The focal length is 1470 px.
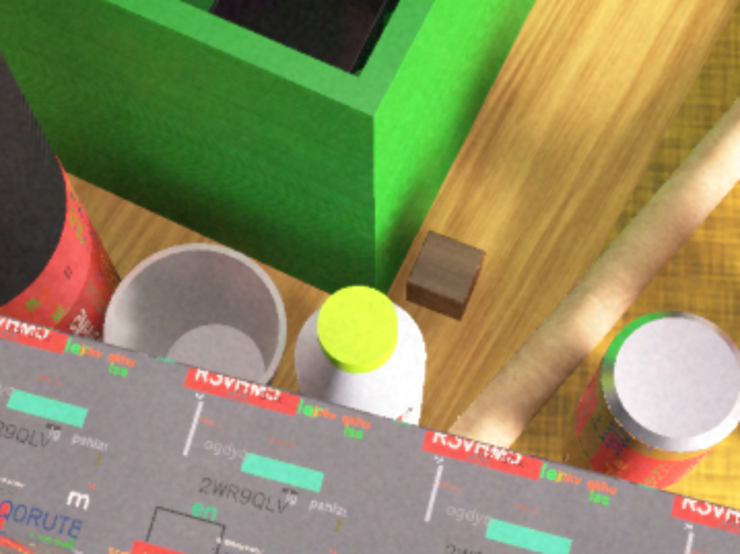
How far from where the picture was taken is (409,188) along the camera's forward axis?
0.614 m

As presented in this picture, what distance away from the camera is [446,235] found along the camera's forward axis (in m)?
0.698

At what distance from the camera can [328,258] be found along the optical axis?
639 mm

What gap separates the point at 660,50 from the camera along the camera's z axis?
72.8 cm

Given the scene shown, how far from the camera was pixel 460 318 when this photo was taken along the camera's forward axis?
2.229 feet

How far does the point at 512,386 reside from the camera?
649 millimetres

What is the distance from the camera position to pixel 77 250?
55.9 cm

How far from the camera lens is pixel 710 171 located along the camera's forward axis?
68.0 centimetres

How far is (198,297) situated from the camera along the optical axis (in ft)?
2.151
